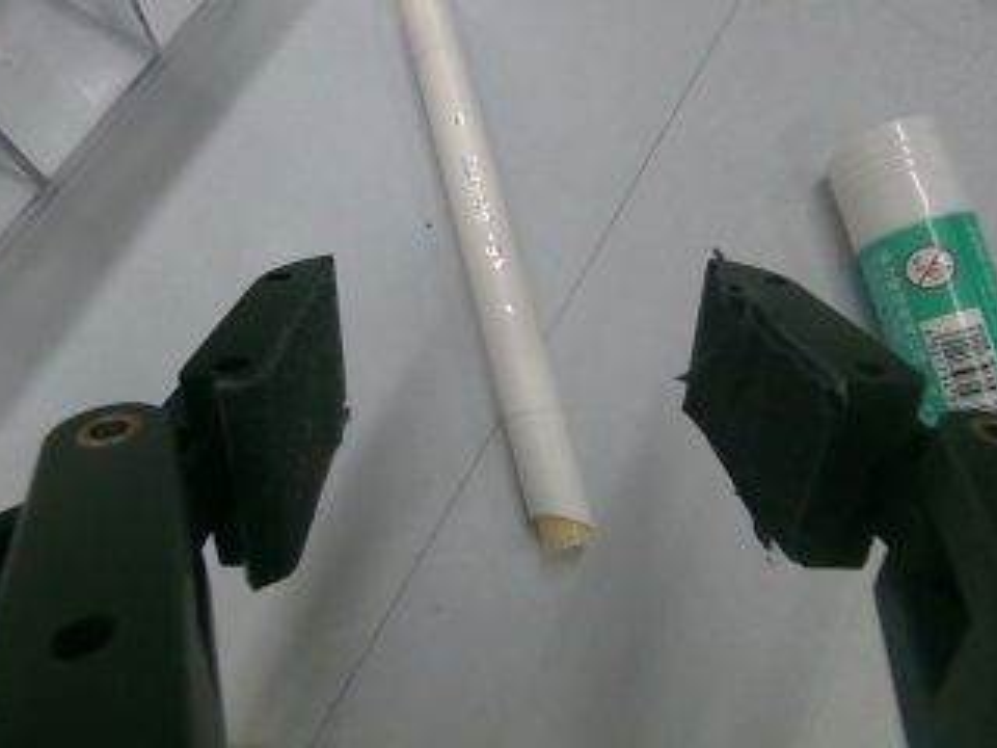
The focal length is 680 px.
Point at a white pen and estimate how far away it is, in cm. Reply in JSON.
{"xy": [500, 282], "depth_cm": 15.4}
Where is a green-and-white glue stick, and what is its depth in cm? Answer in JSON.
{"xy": [939, 266], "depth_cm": 14.8}
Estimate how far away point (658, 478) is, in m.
0.152
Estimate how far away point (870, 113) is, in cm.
18.5
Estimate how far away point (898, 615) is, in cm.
7.4
